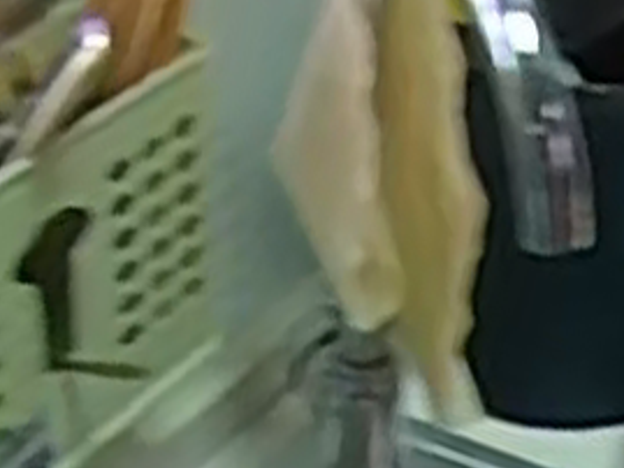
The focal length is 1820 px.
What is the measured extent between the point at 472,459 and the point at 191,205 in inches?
10.00

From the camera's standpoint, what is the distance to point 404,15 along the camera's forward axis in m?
0.709

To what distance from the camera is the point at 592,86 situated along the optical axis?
846mm

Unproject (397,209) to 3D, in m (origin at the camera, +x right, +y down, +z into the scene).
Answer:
(0.038, -0.011, 0.814)

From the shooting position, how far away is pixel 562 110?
0.630m

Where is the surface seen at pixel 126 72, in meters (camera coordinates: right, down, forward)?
(-0.071, -0.062, 0.715)

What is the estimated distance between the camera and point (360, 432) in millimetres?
888

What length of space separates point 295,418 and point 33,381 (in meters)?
0.233

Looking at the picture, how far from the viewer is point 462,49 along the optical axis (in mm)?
682

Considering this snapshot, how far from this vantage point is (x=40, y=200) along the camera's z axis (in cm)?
70.7

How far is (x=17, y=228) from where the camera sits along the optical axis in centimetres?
70.1

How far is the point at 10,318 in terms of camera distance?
0.714 m

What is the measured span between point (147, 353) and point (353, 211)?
12.8 centimetres

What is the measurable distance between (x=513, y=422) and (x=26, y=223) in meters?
0.361

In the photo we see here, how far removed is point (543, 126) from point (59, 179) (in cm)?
19.7

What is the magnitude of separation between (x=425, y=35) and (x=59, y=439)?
22.8 cm

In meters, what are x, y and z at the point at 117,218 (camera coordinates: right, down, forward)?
(-0.079, -0.006, 0.756)

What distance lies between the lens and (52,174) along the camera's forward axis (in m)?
0.709
